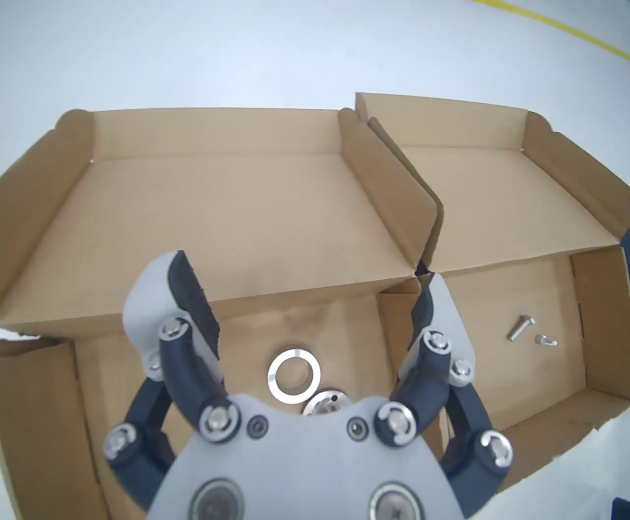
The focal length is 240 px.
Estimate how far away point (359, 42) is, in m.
0.363
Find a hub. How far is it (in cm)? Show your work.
Position in the image: (327, 401)
Edge pixels: (305, 404), (349, 397)
Size in the image = √((349 − 305)² + (404 − 397)²) = 45 px
Physical size ≈ 4.5 cm
Distance from the camera = focal length × physical size ÷ size in the image = 240 × 4.5 ÷ 45 = 24.0 cm
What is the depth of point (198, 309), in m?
0.093
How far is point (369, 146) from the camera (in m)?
0.252
